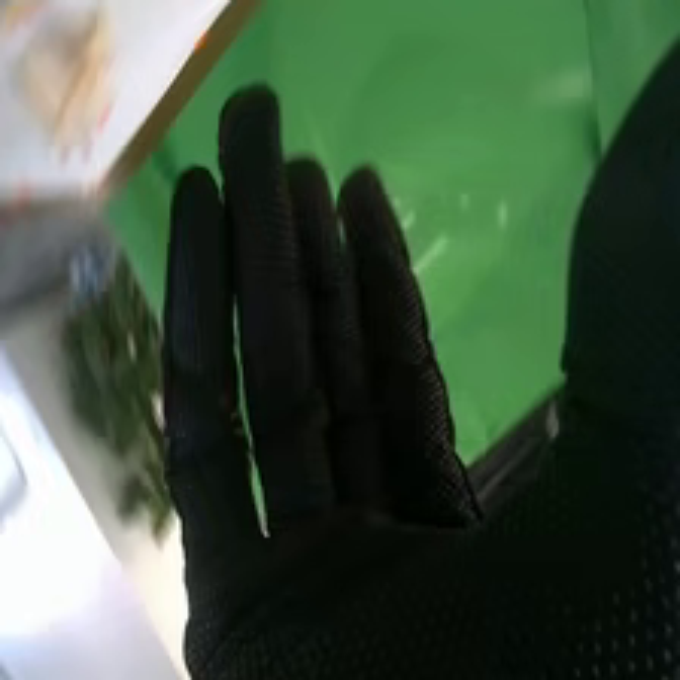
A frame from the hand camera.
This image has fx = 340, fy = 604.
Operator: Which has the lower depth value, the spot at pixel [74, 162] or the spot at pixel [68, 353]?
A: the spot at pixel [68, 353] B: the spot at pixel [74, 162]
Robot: B
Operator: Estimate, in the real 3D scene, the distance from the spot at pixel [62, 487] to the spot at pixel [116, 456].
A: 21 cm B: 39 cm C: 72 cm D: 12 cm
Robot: B
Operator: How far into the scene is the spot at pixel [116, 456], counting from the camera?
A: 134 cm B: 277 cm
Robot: B
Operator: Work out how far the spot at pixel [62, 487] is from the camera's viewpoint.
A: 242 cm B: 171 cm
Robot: A
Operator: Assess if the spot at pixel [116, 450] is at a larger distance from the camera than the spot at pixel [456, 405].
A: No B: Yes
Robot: B
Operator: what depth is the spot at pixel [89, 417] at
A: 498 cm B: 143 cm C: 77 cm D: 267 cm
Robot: D
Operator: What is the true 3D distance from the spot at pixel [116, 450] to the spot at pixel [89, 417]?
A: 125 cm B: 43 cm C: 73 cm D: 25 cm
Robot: D
